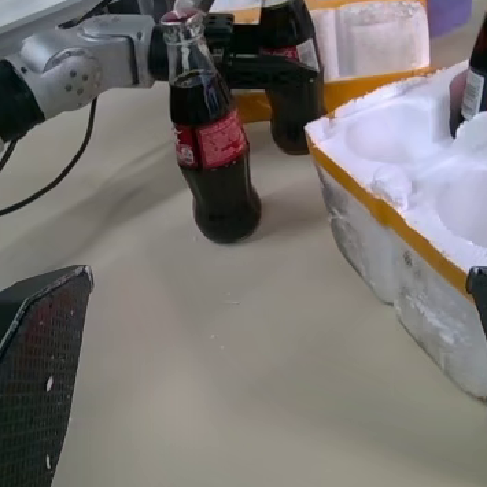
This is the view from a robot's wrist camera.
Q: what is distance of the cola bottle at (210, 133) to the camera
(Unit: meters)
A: Somewhere near 0.371 meters.
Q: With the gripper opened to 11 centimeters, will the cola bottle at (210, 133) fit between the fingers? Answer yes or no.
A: Yes
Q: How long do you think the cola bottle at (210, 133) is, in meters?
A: 0.169 meters end to end.
